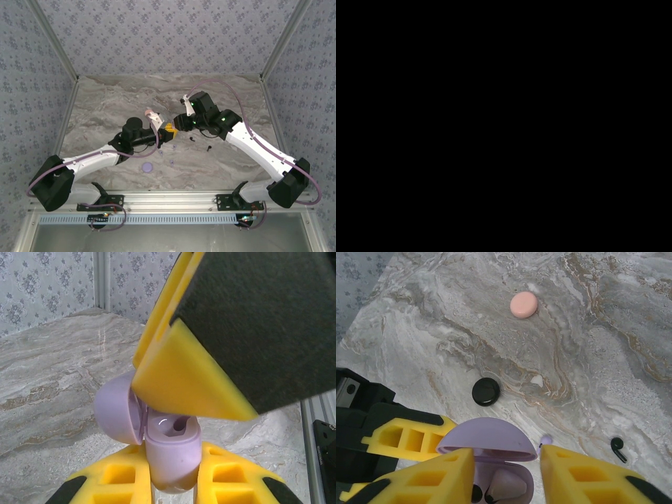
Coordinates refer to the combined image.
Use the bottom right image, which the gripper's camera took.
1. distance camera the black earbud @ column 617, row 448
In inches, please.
10.7 in
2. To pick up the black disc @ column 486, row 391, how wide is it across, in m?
0.048 m
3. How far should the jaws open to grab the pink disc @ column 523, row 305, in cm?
4.9 cm
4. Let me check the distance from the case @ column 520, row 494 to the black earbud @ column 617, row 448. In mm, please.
229 mm
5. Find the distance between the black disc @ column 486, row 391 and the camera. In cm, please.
34.1 cm
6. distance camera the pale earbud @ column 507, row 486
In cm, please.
9.2 cm
